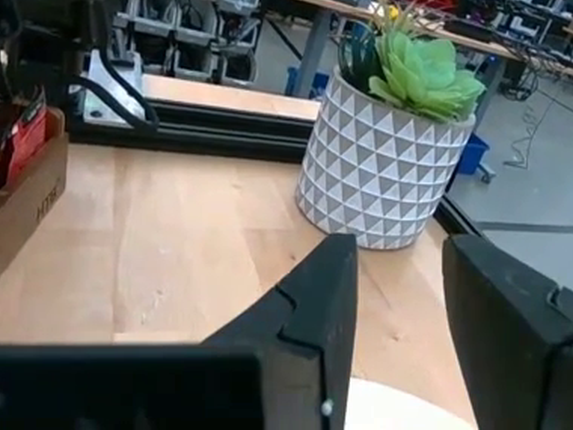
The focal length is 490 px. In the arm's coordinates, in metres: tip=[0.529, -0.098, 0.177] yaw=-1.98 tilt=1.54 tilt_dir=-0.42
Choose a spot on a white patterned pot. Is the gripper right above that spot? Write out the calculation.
White patterned pot: at (382, 157)
Going straight down, the gripper lands: below the image
Gap right in the image: about 0.034 m
Gap up in the image: about 0.253 m
Image right, in the arm's axes = (cos(yaw), sin(yaw)) = (cos(-1.98), sin(-1.98)) = (-0.398, -0.917)
Image up, in the arm's axes = (-sin(yaw), cos(yaw)) = (0.917, -0.398)
Move = gap right * image right + gap up * image up = 0.034 * (-0.398, -0.917) + 0.253 * (0.917, -0.398) = (0.218, -0.132) m
Goal = tip + move = (0.529, -0.098) + (0.218, -0.132) = (0.747, -0.230) m
Length of the move = sqrt(0.218^2 + (-0.132)^2) = 0.255 m
Lined up (within 0.02 m)? 0.255 >= 0.02, so no
